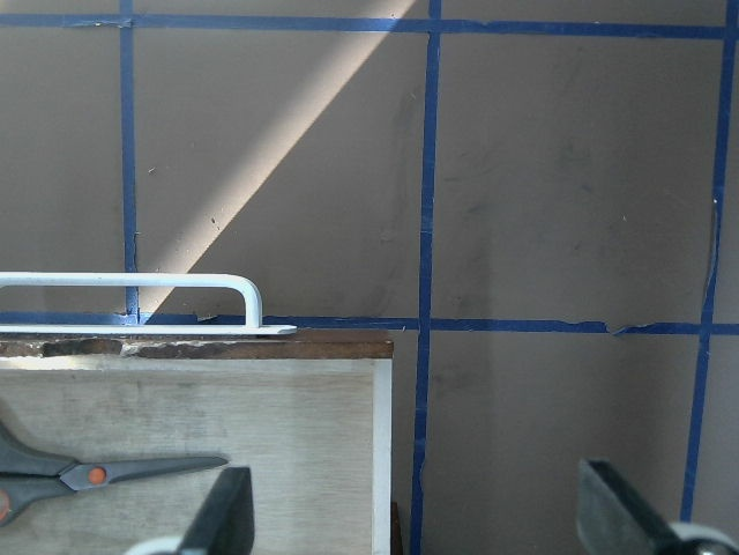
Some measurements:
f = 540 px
| depth at the spot at (x=621, y=165) | 42.9 cm |
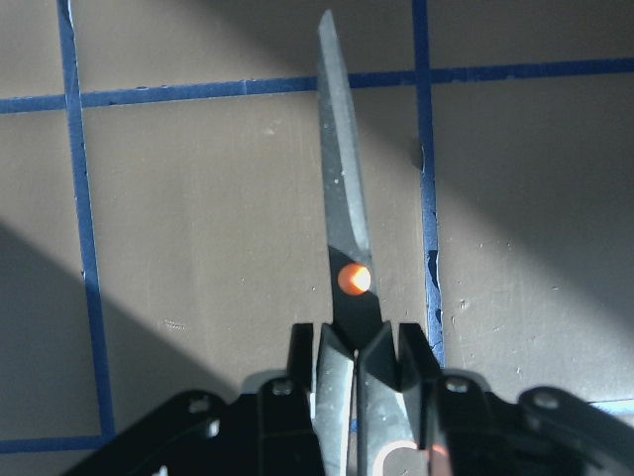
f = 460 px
| depth at the spot at (x=261, y=309) | 32.2 cm |
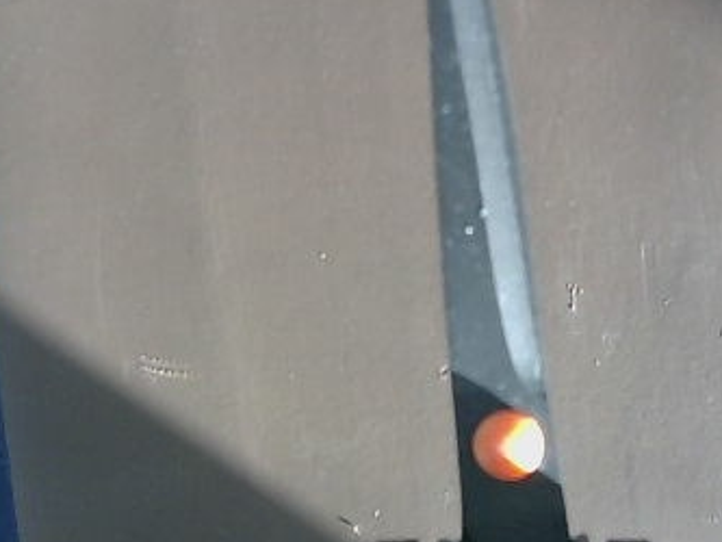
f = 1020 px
| depth at the spot at (x=707, y=11) | 27.9 cm |
